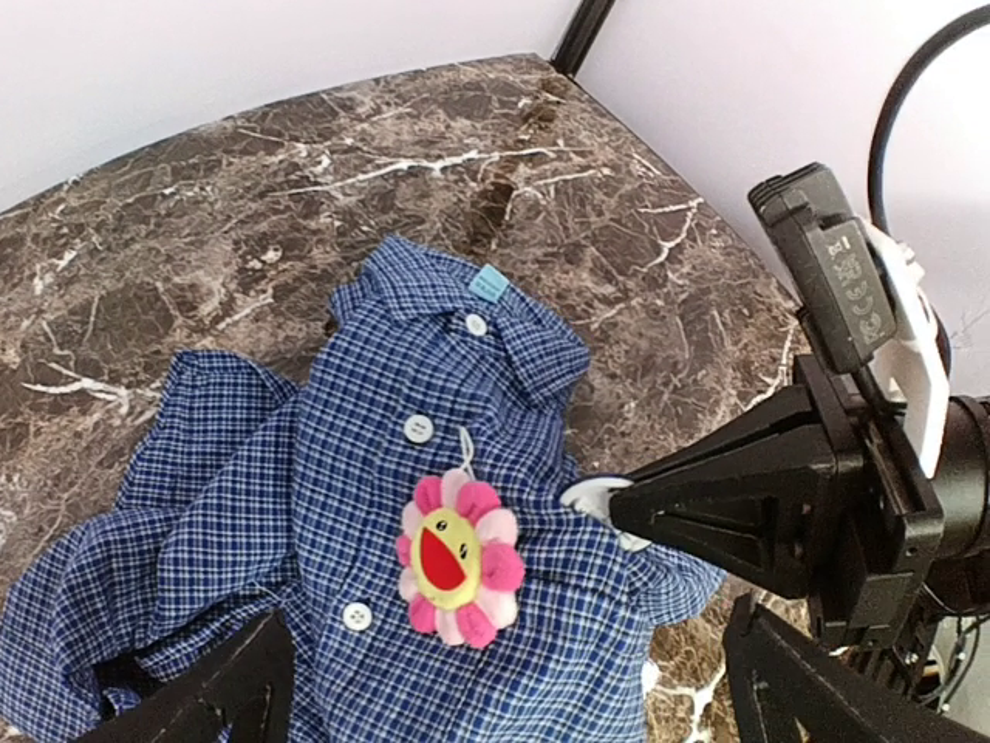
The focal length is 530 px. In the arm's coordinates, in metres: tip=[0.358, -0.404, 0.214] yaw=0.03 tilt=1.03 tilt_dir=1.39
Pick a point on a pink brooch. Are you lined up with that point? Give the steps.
Pink brooch: at (461, 576)
Spot straight below the gripper: (401, 660)
Error right in the image ≈ 0.019 m
Error up in the image ≈ 0.033 m
Image right, in the arm's axes = (cos(yaw), sin(yaw)) = (cos(0.03), sin(0.03)) = (1.000, 0.030)
Image up, in the arm's axes = (-sin(yaw), cos(yaw)) = (-0.030, 1.000)
Move = error right × image right + error up × image up = 0.019 × (1.000, 0.030) + 0.033 × (-0.030, 1.000) = (0.018, 0.034) m
Target = tip + move = (0.358, -0.404) + (0.018, 0.034) = (0.376, -0.370) m
Distance to move = √(0.018² + 0.034²) = 0.038 m
Lined up (within 0.02 m)? 0.038 ≥ 0.02, so no
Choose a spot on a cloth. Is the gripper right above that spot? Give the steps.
Cloth: at (266, 491)
Spot straight below the gripper: (401, 660)
Error right in the image ≈ -0.066 m
Error up in the image ≈ 0.078 m
Image right, in the arm's axes = (cos(yaw), sin(yaw)) = (cos(0.03), sin(0.03)) = (1.000, 0.030)
Image up, in the arm's axes = (-sin(yaw), cos(yaw)) = (-0.030, 1.000)
Move = error right × image right + error up × image up = -0.066 × (1.000, 0.030) + 0.078 × (-0.030, 1.000) = (-0.068, 0.076) m
Target = tip + move = (0.358, -0.404) + (-0.068, 0.076) = (0.290, -0.328) m
Distance to move = √((-0.068)² + 0.076²) = 0.102 m
Lined up (within 0.02 m)? 0.102 ≥ 0.02, so no
